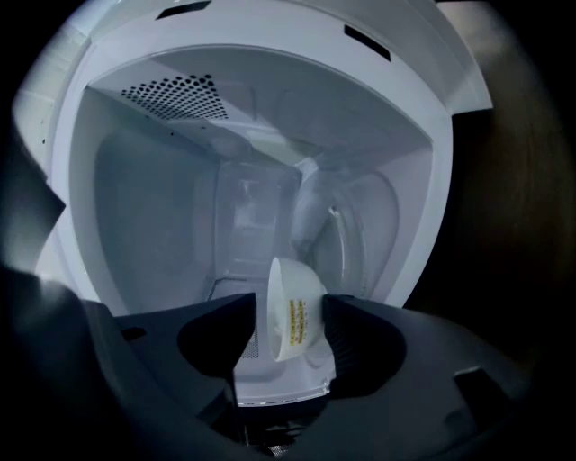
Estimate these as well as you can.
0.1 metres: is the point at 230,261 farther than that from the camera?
yes
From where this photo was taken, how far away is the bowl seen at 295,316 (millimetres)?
about 83 millimetres
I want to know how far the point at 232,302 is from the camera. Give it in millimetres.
about 67 millimetres
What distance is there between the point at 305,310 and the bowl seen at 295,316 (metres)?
about 0.009 metres
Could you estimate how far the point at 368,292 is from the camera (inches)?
about 3.5 inches
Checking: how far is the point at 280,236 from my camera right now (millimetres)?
about 324 millimetres
